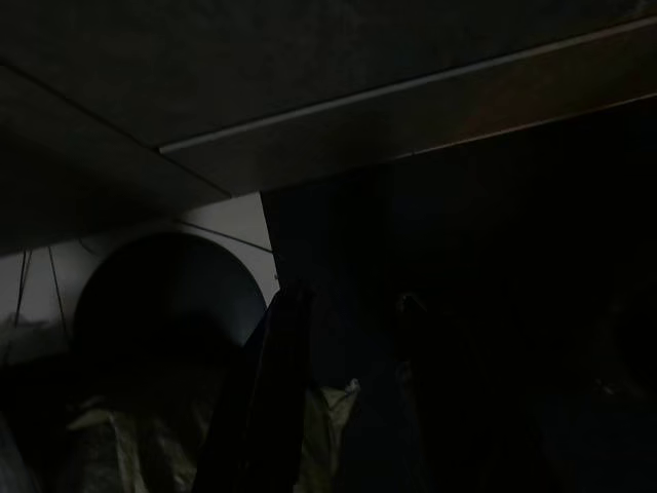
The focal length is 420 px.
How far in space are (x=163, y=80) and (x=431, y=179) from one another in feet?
1.60

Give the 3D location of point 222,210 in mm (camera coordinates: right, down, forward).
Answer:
(-178, -56, 682)

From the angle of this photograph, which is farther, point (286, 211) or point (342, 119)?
point (286, 211)

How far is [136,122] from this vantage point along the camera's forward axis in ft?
0.93

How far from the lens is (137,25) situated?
0.19 m

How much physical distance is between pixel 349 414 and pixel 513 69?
21.13 inches

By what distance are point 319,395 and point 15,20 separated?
590 mm

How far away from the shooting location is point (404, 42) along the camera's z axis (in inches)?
10.69

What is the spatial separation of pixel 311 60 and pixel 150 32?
0.331 feet

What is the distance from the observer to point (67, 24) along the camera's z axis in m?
0.18

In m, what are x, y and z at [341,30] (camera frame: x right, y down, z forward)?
(0.007, -0.124, 0.238)

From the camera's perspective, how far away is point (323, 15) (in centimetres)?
22.0

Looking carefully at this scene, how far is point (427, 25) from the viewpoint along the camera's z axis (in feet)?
0.84

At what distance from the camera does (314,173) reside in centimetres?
60.4

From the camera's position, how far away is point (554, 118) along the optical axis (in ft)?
2.08

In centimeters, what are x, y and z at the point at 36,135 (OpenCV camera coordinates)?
(-18.8, -7.0, 26.2)

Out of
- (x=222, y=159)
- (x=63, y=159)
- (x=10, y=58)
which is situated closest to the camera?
(x=10, y=58)

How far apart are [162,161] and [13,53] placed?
18.3 centimetres

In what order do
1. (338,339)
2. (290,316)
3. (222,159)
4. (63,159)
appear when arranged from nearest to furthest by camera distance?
(290,316) → (63,159) → (222,159) → (338,339)

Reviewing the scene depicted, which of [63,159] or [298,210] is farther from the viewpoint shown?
[298,210]

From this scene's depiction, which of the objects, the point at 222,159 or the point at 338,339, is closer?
the point at 222,159

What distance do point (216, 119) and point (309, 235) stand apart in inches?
14.65

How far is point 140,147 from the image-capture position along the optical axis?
0.33 metres
